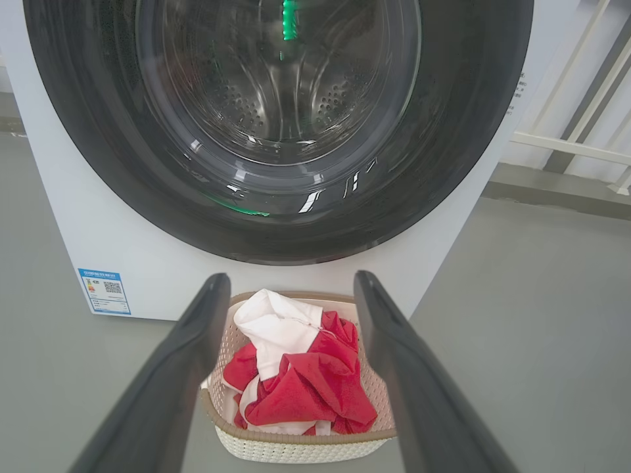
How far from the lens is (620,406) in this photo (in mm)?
635

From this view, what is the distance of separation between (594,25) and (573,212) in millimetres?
673

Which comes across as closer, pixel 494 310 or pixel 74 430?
pixel 74 430

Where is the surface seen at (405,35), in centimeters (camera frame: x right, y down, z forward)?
(9.2, -20.7, 32.8)

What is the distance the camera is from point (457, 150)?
367mm

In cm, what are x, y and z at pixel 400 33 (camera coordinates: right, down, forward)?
(8.8, -21.0, 32.9)

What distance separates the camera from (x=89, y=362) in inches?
19.77

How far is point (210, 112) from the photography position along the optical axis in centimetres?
39.8

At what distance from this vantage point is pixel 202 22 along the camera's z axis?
34.3 centimetres

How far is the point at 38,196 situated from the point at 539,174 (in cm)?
183.2

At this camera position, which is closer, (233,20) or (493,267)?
(233,20)

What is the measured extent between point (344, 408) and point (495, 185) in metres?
1.156

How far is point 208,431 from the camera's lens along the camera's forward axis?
0.461m

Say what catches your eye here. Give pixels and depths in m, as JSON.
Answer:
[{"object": "clothes", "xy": [298, 387], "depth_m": 0.398}]

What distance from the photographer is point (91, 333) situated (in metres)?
0.542

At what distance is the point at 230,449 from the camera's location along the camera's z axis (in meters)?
0.387

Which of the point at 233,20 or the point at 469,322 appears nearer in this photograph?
the point at 233,20

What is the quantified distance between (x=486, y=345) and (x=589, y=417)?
0.201 metres
